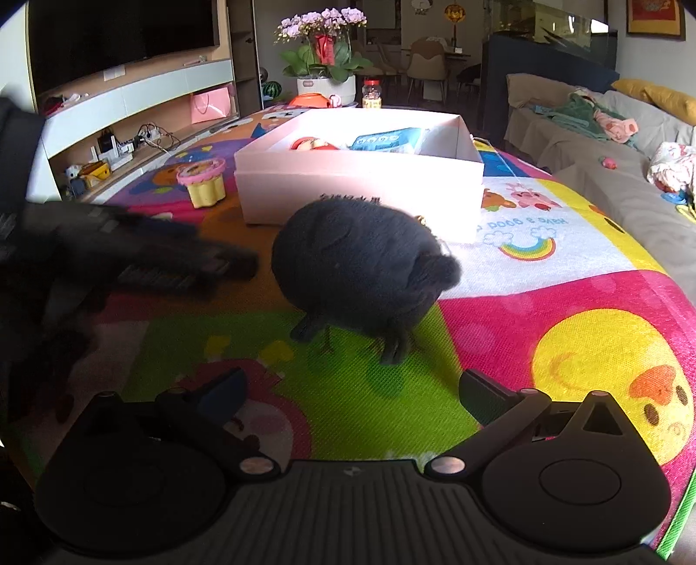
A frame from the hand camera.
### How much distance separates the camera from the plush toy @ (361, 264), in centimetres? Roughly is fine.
14 cm

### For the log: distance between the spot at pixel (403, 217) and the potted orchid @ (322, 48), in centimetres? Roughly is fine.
133 cm

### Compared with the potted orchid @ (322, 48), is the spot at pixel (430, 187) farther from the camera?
No

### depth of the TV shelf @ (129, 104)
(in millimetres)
1315 mm

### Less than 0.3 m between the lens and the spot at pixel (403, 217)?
Yes

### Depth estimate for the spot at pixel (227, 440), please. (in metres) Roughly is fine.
0.06 m

